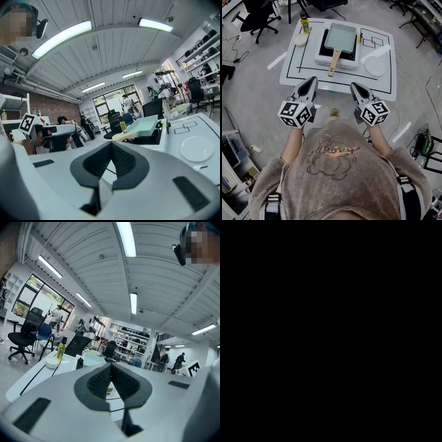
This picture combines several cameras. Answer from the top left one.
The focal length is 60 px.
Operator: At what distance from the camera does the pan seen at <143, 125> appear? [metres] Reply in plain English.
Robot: In this image, the depth of the pan seen at <143, 125> is roughly 0.38 meters.
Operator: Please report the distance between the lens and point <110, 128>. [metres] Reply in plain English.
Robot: The image puts point <110, 128> at a depth of 2.08 meters.
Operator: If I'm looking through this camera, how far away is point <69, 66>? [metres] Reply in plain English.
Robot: Judging by eye, point <69, 66> is 1.64 meters from the camera.
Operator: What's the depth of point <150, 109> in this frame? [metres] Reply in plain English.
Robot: Seen from the camera, point <150, 109> lies at a depth of 1.09 meters.
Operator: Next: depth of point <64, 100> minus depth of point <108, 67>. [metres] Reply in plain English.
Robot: Subtracting the depth of point <108, 67> from that of point <64, 100> gives 0.54 meters.
